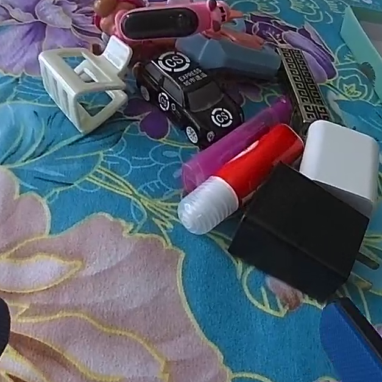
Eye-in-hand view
> How broad is the black toy car near (194,97)?
A) 3.4 centimeters B) 6.6 centimeters C) 13.0 centimeters D) 1.7 centimeters
A
> depth from camera for the black charger near (299,230)
A) 7.5 centimeters B) 14.4 centimeters C) 3.9 centimeters D) 27.6 centimeters
B
> What is the depth value of the red tube near (241,179)?
A) 9.3 centimeters B) 16.9 centimeters C) 55.0 centimeters D) 30.5 centimeters
B
> Is the white charger near (341,155) or is the black toy car near (194,97) the farther one from the camera?
A) the white charger B) the black toy car
B
